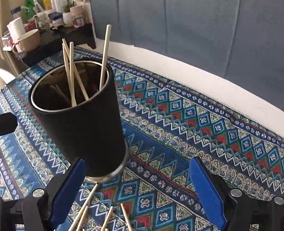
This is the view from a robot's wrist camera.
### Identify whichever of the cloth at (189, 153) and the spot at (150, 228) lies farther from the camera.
The farther one is the cloth at (189, 153).

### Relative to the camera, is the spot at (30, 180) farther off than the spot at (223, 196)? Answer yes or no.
yes

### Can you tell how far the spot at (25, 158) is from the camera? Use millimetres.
Roughly 282 mm.

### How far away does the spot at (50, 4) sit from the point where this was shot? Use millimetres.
Looks like 674 mm.

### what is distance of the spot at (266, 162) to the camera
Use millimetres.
261 mm.

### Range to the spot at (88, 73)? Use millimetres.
Looks like 219 mm.

